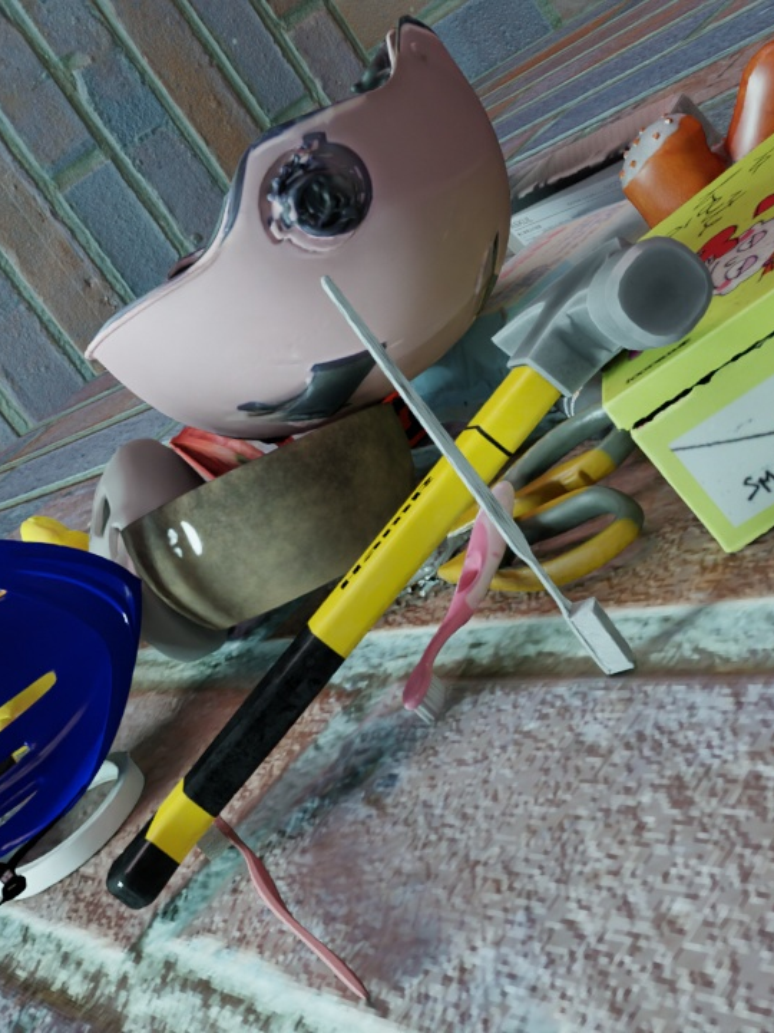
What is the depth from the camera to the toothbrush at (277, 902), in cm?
48.3
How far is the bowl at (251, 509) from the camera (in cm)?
70.8
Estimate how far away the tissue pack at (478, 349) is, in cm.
80.3
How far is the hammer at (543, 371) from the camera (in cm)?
52.2
